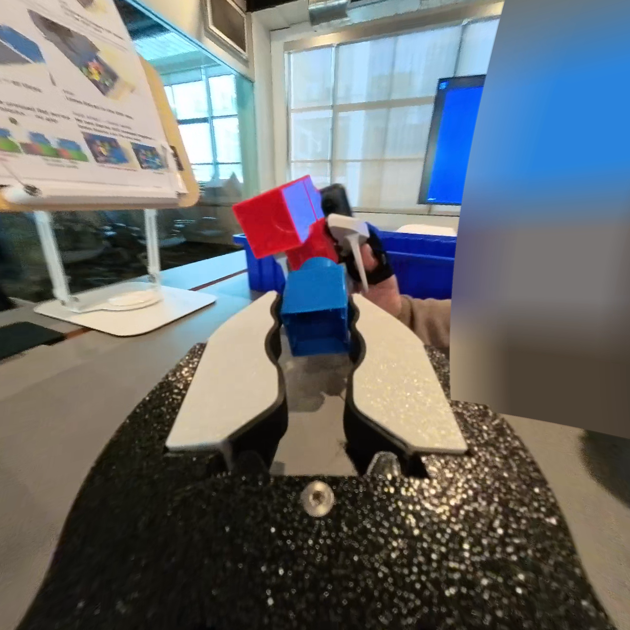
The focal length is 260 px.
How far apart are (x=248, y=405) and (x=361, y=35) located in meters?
4.843

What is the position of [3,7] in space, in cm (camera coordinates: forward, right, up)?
(28.3, -33.4, 32.9)

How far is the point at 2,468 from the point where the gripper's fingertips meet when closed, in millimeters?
233

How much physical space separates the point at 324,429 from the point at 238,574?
177 millimetres

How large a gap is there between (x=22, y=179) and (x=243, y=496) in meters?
0.419

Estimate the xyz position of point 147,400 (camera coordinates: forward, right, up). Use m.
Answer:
(0.073, -0.046, -0.023)

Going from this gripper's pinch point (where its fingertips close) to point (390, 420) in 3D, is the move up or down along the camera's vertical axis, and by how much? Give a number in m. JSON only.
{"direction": "down", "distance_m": 0.036}

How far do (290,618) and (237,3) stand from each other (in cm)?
499.4

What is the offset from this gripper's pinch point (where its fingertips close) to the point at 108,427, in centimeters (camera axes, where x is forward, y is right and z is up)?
(6.1, -16.1, -9.6)

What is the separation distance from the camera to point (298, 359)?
298mm

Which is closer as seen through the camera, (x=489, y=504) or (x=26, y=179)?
(x=489, y=504)

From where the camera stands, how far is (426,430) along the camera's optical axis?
6.6 cm

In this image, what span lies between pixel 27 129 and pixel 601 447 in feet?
2.033

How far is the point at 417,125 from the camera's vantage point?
3502 mm

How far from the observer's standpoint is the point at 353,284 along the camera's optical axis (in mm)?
279

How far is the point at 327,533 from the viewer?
45mm

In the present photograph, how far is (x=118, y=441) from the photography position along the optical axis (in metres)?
0.063

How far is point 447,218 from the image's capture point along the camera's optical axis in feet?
12.142

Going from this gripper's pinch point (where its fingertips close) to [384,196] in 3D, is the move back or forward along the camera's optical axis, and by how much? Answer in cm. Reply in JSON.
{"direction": "forward", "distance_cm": 379.1}

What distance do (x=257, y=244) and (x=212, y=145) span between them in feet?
18.339

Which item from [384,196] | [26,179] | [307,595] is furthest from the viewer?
[384,196]

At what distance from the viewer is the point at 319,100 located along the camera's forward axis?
150.38 inches

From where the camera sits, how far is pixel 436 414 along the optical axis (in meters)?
0.070

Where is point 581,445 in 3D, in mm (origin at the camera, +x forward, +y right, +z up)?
(202, 204, -100)

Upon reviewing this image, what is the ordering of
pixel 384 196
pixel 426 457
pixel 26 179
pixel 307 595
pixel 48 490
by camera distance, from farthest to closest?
pixel 384 196 → pixel 26 179 → pixel 48 490 → pixel 426 457 → pixel 307 595
